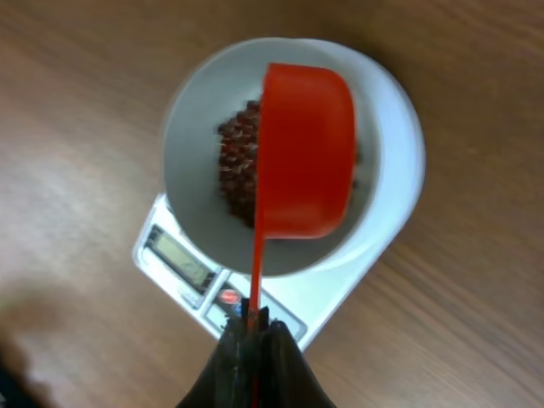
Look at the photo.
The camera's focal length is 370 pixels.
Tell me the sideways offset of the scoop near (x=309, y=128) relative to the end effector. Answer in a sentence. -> Measured sideways from the fingers, the position of the scoop near (x=309, y=128) is 1.3 centimetres to the right.
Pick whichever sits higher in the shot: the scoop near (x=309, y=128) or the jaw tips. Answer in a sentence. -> In the shot, the scoop near (x=309, y=128) appears higher than the jaw tips.
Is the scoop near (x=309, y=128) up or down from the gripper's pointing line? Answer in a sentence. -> To aim directly at the scoop near (x=309, y=128), the end effector must shift, in its own frame, up.
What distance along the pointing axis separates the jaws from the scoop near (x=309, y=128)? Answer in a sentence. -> The forward offset of the scoop near (x=309, y=128) from the gripper's fingertips along the gripper's axis is 2.8 centimetres.
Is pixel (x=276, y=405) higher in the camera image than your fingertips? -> No.
